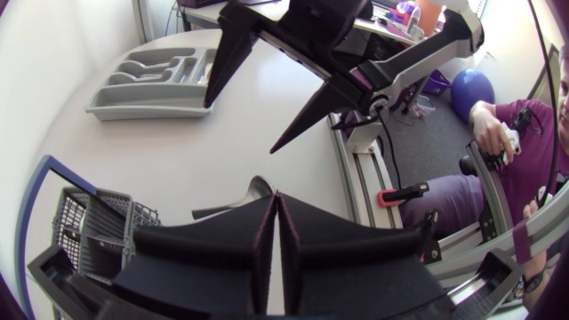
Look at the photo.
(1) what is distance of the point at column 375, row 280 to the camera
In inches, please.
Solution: 1.4 in
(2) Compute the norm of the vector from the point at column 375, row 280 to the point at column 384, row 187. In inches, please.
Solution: 13.0 in
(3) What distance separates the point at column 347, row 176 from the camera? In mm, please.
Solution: 333 mm
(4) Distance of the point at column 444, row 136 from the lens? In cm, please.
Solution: 158.3 cm
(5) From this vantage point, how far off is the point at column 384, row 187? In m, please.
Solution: 0.317 m
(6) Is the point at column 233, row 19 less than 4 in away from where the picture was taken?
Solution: no
